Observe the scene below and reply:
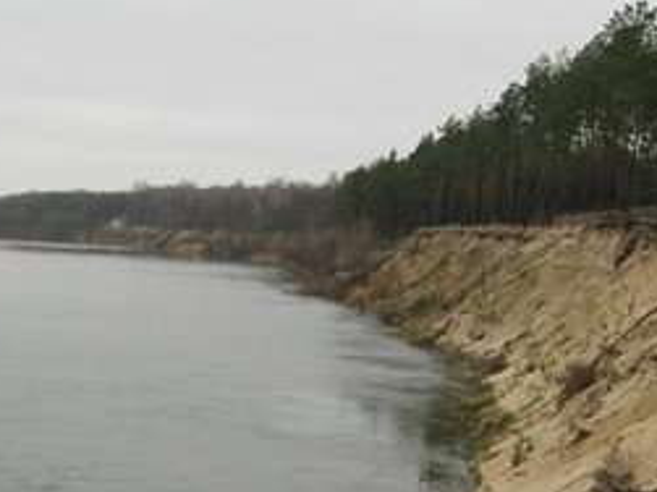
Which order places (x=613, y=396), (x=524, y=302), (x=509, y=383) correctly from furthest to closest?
(x=524, y=302) > (x=509, y=383) > (x=613, y=396)

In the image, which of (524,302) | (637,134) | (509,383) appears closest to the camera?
(509,383)

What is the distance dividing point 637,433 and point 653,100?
131ft

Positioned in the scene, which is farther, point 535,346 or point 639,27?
point 639,27

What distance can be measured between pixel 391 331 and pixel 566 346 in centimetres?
2675

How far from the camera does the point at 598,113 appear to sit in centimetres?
7474

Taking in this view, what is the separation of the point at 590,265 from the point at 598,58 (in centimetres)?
1767

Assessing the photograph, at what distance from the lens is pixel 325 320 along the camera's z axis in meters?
76.2

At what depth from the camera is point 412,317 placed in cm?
7679

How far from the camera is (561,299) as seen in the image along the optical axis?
5575 centimetres

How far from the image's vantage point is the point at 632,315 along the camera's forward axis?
43336 millimetres

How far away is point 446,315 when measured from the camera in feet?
233

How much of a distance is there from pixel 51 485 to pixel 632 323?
21.8 meters

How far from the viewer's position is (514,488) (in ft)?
82.7

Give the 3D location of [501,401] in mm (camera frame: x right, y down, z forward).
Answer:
(5442, 4912, 40223)

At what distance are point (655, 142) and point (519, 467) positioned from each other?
46921 millimetres

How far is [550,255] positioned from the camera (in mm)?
64415

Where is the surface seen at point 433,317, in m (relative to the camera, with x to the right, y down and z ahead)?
(5.98, 4.12, 72.76)

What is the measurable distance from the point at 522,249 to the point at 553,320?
761 inches

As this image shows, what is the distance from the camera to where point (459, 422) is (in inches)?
1468

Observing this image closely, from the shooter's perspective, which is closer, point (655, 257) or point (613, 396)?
point (613, 396)

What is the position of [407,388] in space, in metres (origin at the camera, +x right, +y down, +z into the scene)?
(2.76, 5.02, 44.75)

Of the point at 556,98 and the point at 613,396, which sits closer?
the point at 613,396
